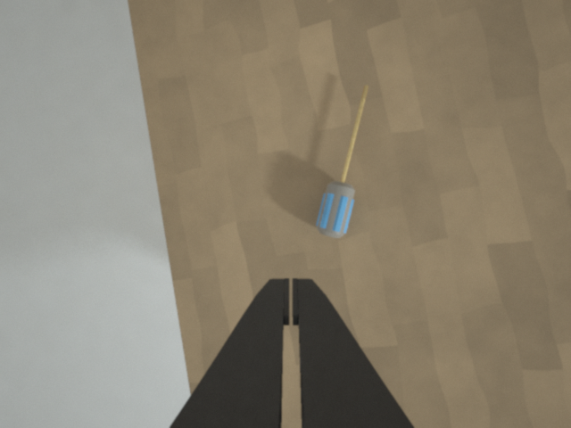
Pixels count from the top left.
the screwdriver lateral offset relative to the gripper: right by 1.4 in
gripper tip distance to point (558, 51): 9.9 in
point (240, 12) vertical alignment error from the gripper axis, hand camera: up by 4.7 in
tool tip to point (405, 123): 6.6 in
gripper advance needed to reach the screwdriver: 3.9 in
